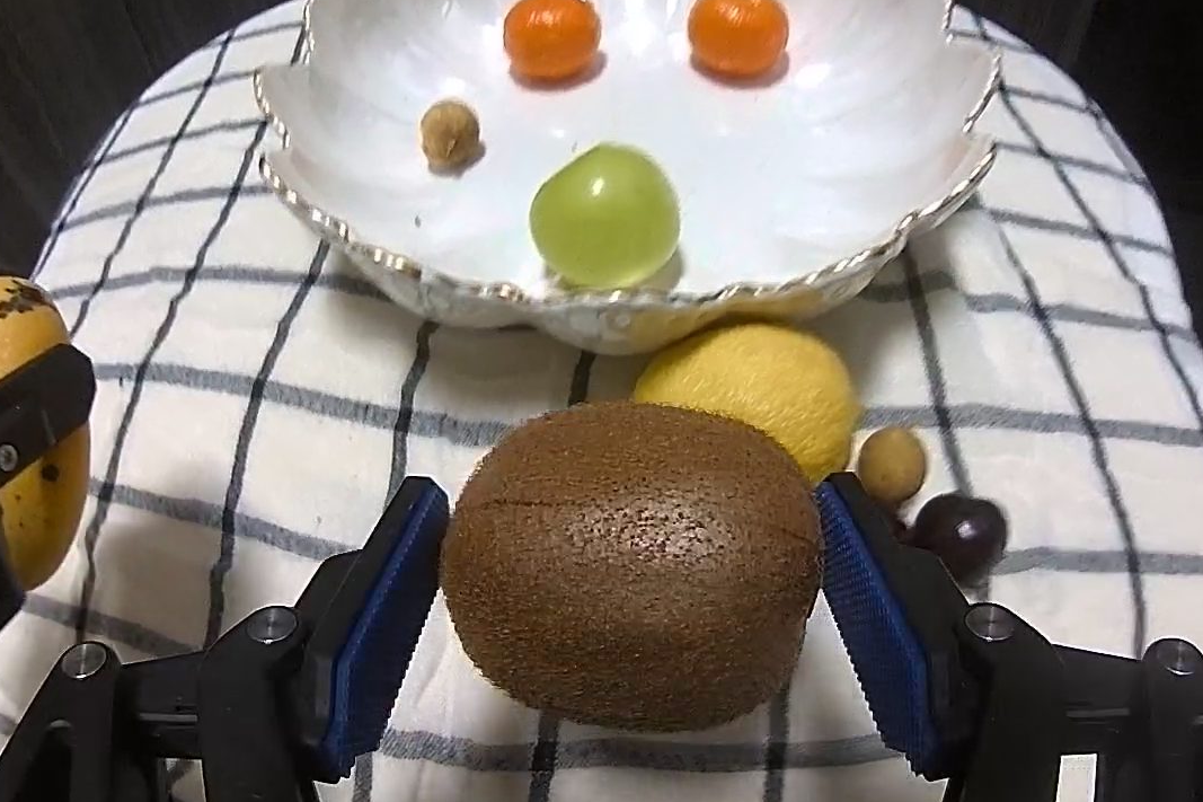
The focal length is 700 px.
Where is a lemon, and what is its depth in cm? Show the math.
Position in the image: (771, 378)
Endpoints: (673, 344), (854, 428)
Span in the image = sqrt((854 - 673)^2 + (428 - 344)^2) = 200 px
Actual span ≈ 5.3 cm
Distance = focal length * actual span / span in the image = 700 * 5.3 / 200 = 18.6 cm
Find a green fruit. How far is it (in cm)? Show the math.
Position in the image: (608, 214)
Endpoints: (548, 263), (667, 178)
Span in the image = sqrt((667 - 548)^2 + (263 - 178)^2) = 146 px
Actual span ≈ 4.6 cm
Distance = focal length * actual span / span in the image = 700 * 4.6 / 146 = 22.1 cm
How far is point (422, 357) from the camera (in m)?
0.237
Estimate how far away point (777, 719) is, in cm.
16.0
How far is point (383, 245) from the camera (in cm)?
23.8
